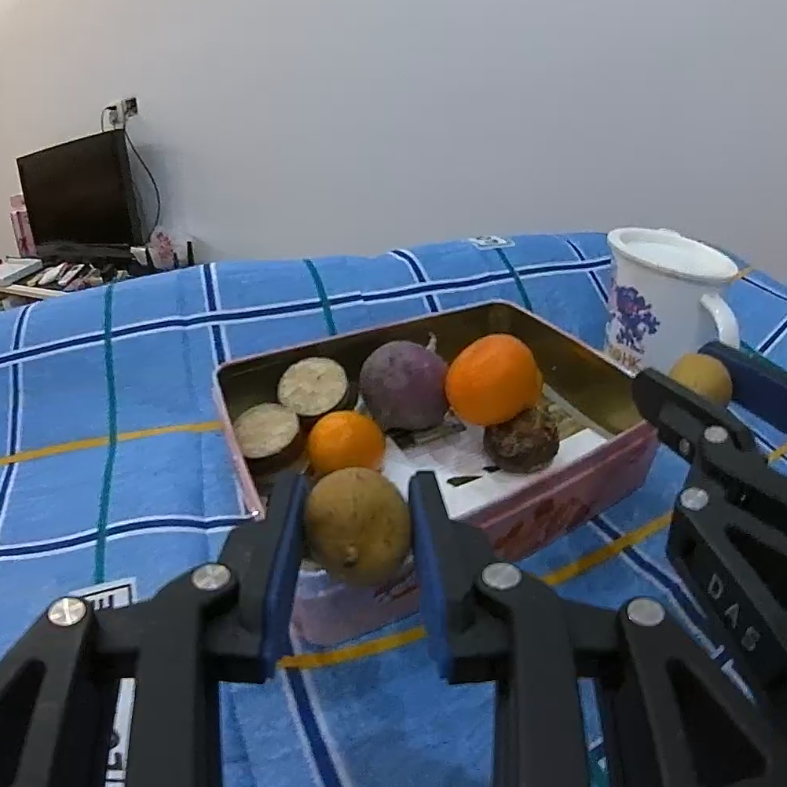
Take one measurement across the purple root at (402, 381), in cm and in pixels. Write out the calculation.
True size ≈ 4.8 cm
Endpoints: (402, 340), (402, 431)
Apparent size = 431 − 340 = 91 px
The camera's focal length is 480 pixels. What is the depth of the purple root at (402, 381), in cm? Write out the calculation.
Distance from the camera = focal length × true size ÷ apparent size = 480 × 4.8 ÷ 91 = 25.3 cm
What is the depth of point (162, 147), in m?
1.477
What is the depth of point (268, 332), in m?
0.319
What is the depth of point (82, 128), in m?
1.577
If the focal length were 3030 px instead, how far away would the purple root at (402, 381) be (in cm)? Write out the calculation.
Distance from the camera = focal length × true size ÷ apparent size = 3030 × 4.8 ÷ 91 = 159.8 cm
